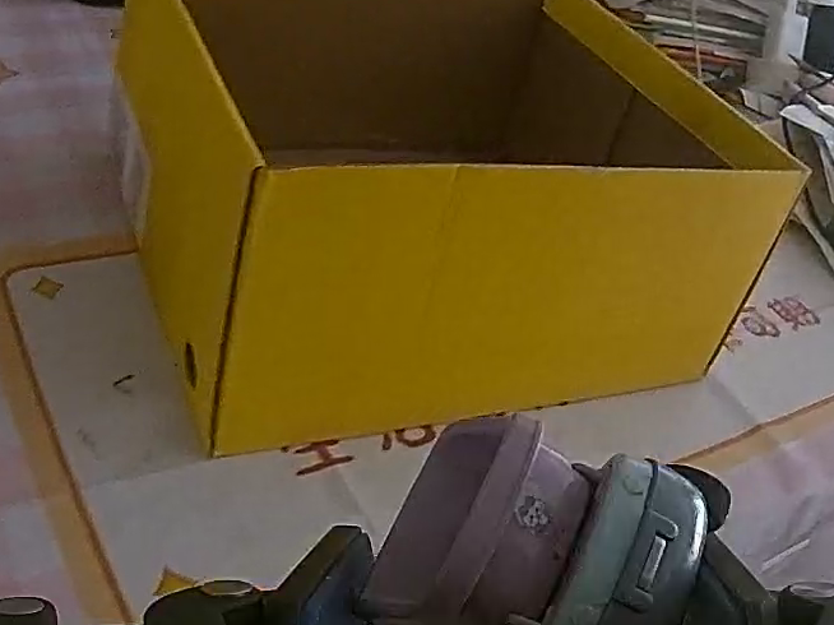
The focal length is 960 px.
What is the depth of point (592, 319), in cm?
38.0
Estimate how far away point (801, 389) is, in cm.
48.2
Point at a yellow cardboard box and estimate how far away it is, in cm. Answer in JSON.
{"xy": [420, 189], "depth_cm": 29.0}
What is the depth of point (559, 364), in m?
0.39
